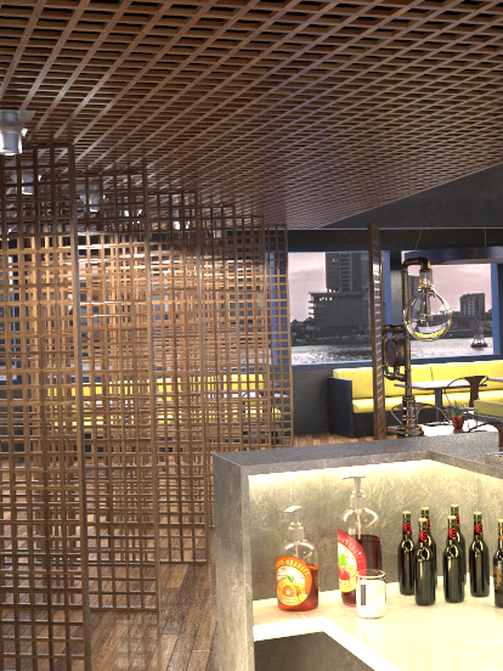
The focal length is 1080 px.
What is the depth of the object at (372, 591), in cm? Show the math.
Edge pixels: (371, 569), (371, 618)
Actual size ≈ 14.1 cm
Apparent size = 618 − 569 = 49 px
Depth = focal length × actual size / apparent size = 1080 × 14.1 / 49 = 310.8 cm
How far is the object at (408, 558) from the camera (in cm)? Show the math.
Edge pixels: (408, 511), (404, 595)
Actual size ≈ 26.2 cm
Apparent size = √((408 − 404)² + (595 − 511)²) = 84 px
Depth = focal length × actual size / apparent size = 1080 × 26.2 / 84 = 336.9 cm
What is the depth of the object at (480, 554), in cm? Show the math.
Edge pixels: (479, 511), (479, 597)
Actual size ≈ 26.3 cm
Apparent size = 597 − 511 = 86 px
Depth = focal length × actual size / apparent size = 1080 × 26.3 / 86 = 330.3 cm
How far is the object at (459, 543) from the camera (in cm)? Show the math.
Edge pixels: (450, 506), (466, 578)
Actual size ≈ 23.5 cm
Apparent size = √((466 − 450)² + (578 − 506)²) = 74 px
Depth = focal length × actual size / apparent size = 1080 × 23.5 / 74 = 343.0 cm
